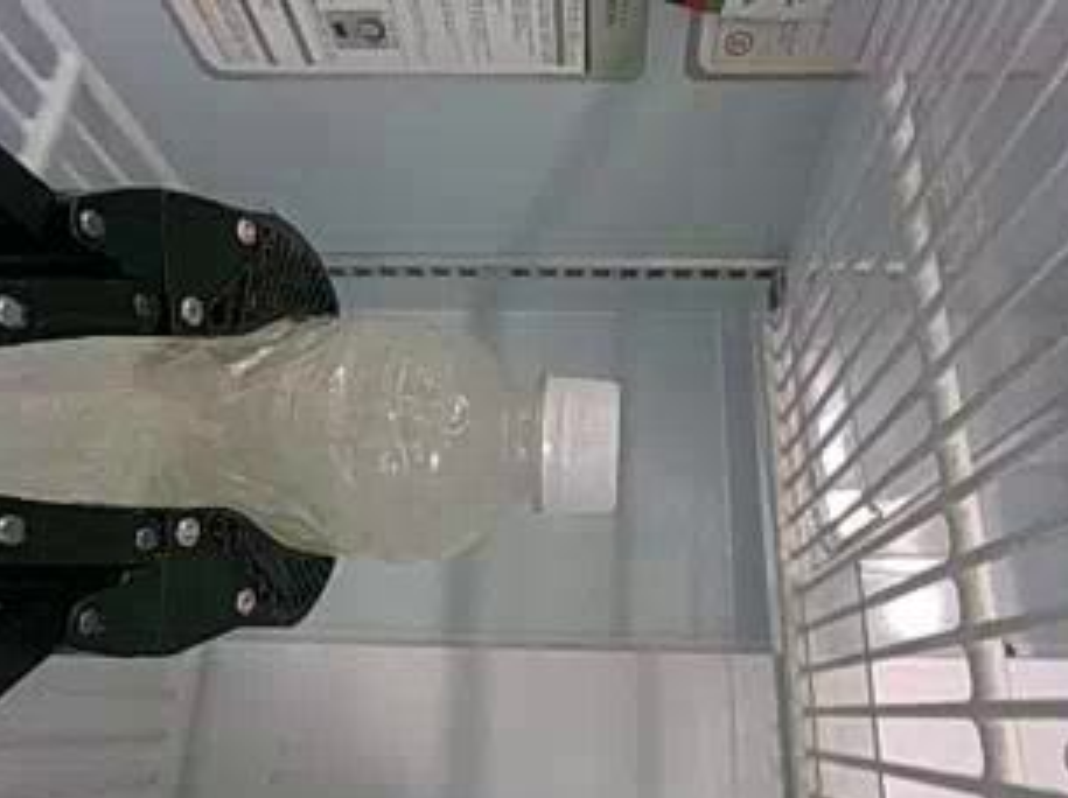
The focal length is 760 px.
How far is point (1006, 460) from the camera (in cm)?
16.7
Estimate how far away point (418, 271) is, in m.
0.403
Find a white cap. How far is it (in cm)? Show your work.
Position in the image: (579, 442)
Edge pixels: (581, 379), (581, 512)
Apparent size = 512 - 379 = 133 px
Actual size: about 2.9 cm
Depth = focal length * actual size / apparent size = 760 * 2.9 / 133 = 16.6 cm
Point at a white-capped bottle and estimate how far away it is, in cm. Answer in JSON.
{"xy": [404, 435], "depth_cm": 15.1}
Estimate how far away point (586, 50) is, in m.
0.269
